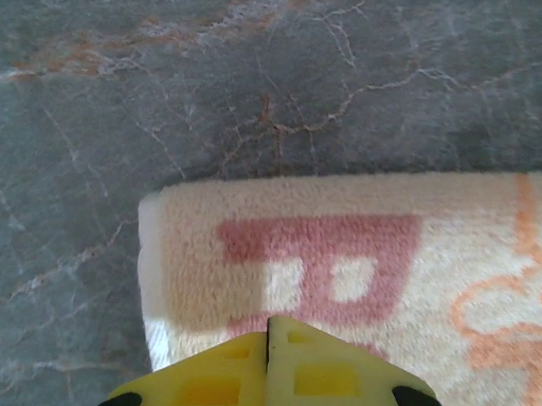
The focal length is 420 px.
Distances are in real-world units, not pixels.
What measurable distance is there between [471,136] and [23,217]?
11.7 cm

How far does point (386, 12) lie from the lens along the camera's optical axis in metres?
0.097

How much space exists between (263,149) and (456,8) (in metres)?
0.057

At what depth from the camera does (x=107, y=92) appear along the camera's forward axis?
99mm

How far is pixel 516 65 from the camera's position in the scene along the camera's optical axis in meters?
0.101

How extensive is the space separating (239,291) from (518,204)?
6.8 centimetres

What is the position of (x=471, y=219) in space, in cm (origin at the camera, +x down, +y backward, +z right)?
(0.4, -9.7, 4.6)

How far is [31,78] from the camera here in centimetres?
9.8

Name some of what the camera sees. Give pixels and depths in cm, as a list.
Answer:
- cloth (354, 248): 9.7 cm

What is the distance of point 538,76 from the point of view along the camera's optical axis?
10.2 centimetres

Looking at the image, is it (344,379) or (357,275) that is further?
(357,275)

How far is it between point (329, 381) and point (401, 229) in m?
0.041

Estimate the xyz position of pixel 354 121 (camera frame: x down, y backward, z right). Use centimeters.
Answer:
(-2.0, -10.3, 2.1)

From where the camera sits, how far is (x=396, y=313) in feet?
0.340

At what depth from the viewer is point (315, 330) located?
0.081 m

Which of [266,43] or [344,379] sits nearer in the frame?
[344,379]

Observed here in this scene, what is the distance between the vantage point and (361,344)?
10.7cm
